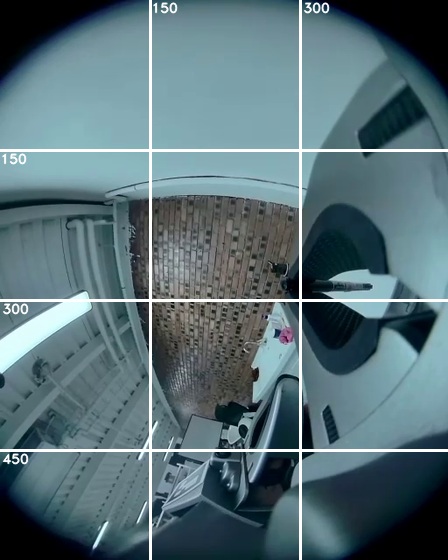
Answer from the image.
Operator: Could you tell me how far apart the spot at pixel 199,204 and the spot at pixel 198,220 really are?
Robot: 0.14 m
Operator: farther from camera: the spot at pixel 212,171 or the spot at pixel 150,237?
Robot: The spot at pixel 150,237
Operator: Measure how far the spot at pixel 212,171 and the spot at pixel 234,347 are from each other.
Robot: 1.67 m
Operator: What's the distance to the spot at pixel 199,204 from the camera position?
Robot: 1.04 m
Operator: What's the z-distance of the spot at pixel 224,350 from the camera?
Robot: 1.56 m
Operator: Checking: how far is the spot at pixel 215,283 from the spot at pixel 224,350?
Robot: 0.90 m
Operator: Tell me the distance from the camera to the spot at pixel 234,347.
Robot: 1.51 m
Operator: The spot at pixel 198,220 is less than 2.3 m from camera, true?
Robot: Yes
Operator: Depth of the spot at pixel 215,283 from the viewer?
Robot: 1.26 m
